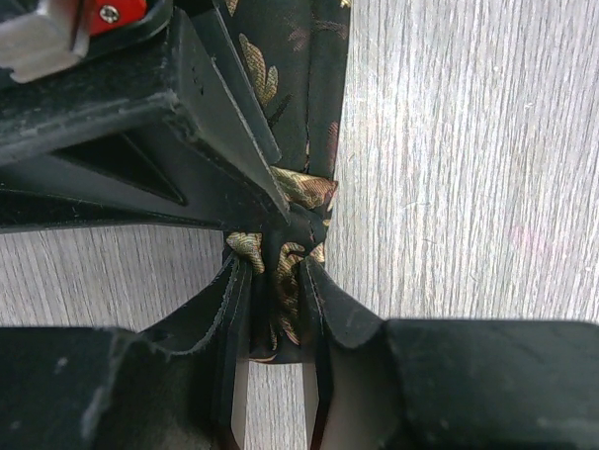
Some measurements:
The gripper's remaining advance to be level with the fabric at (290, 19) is 4.4 centimetres.
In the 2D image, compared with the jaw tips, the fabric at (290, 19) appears higher.
